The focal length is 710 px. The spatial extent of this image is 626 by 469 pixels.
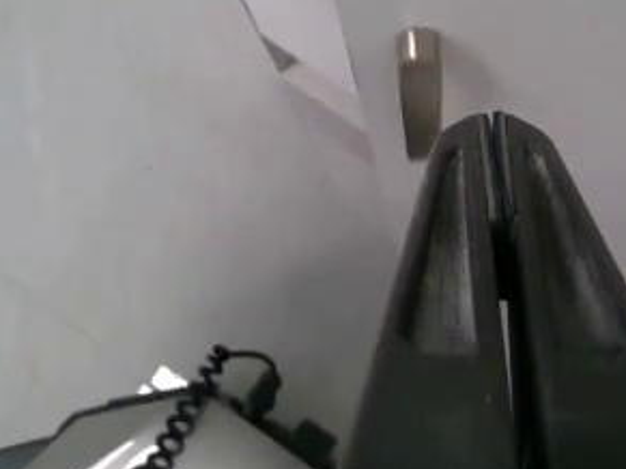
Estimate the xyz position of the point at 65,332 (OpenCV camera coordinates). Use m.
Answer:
(-0.339, 0.133, 1.072)

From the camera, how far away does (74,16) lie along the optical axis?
3.663ft

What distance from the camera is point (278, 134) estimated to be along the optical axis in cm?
101.4

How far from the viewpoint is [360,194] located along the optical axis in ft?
3.225

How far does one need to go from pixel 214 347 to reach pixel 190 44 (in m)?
0.443

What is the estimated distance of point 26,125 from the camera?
111.4 centimetres

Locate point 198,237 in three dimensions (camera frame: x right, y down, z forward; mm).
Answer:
(-156, 1, 1040)

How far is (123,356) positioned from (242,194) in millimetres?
275

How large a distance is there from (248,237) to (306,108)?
200mm

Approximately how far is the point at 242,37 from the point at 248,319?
1.352 ft

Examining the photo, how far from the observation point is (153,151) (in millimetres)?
1060

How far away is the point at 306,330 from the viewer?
98.9 cm

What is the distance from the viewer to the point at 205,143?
1.042 metres

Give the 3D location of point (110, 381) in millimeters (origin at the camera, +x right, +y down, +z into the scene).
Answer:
(-271, 200, 1050)

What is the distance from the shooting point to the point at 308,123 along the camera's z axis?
3.281ft

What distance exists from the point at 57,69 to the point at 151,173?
223 mm

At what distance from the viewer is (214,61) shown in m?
1.056

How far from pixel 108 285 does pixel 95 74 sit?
31.2 cm
